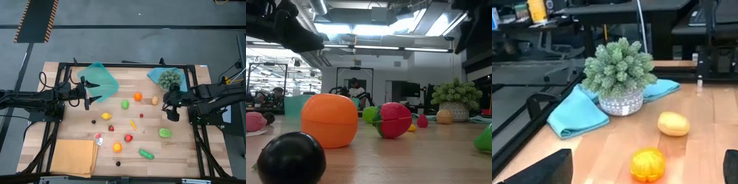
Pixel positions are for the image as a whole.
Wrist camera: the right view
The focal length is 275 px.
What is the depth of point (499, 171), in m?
0.438
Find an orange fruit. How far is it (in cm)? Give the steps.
Position in the image: (647, 165)
Edge pixels: (630, 165), (665, 165)
Size in the image = 665 − 630 = 35 px
Real size ≈ 5.0 cm
Depth = focal length × real size ÷ size in the image = 275 × 5.0 ÷ 35 = 39.3 cm
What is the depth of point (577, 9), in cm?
107.0
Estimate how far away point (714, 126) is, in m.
0.497
